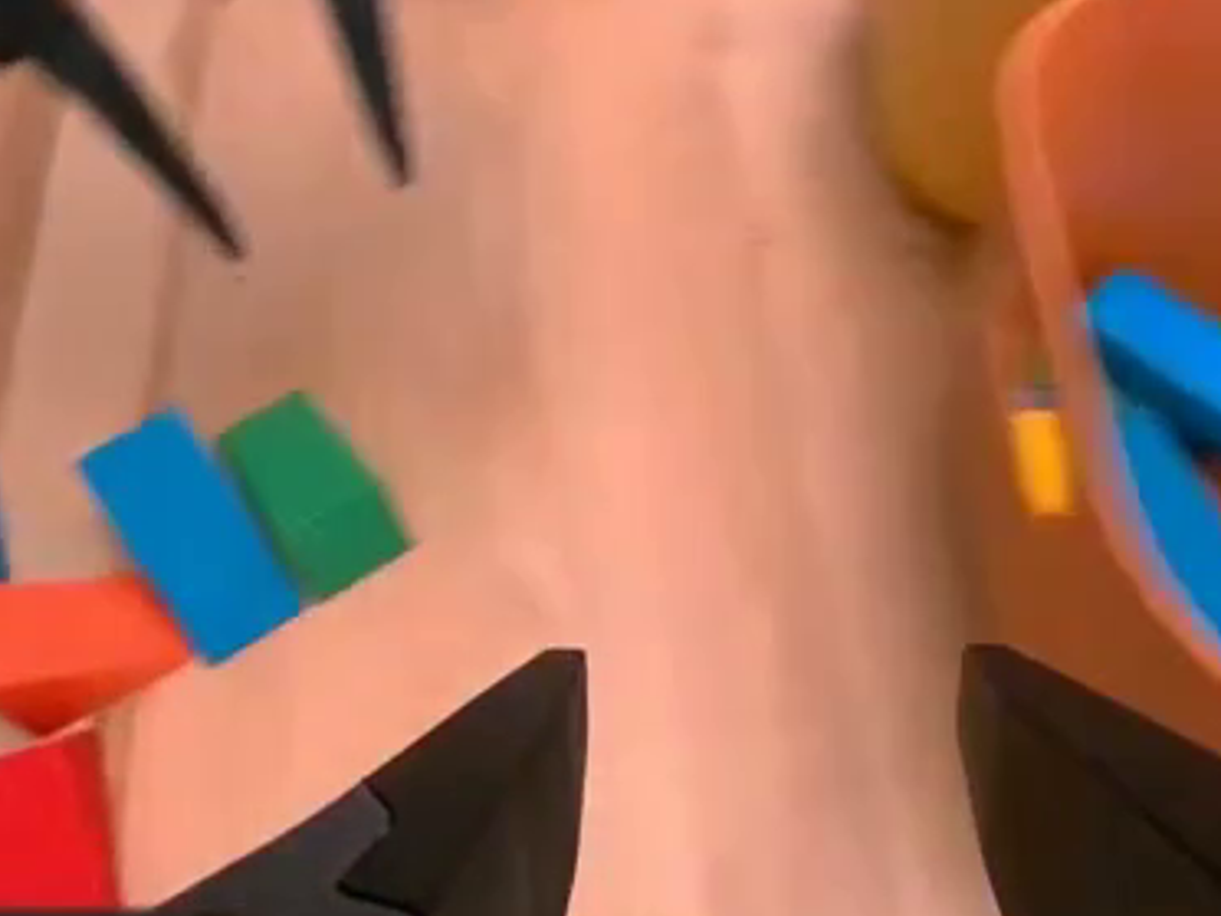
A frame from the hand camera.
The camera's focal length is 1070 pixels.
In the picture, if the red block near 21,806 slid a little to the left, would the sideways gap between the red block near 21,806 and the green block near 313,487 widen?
yes
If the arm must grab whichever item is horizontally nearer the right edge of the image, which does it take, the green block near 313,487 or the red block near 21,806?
the green block
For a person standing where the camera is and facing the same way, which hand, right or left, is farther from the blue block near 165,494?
right
